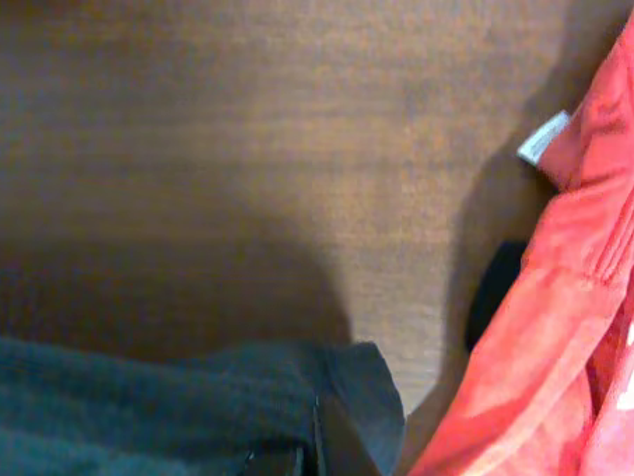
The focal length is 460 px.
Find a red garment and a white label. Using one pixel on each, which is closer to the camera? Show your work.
Red garment: pixel (606, 405), depth: about 19.4 cm
White label: pixel (531, 151), depth: about 23.7 cm
Compare the depths: 19.4 < 23.7
Closer to the camera: red garment
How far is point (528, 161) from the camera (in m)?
0.242
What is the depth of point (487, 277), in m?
0.239
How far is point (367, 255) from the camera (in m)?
0.244
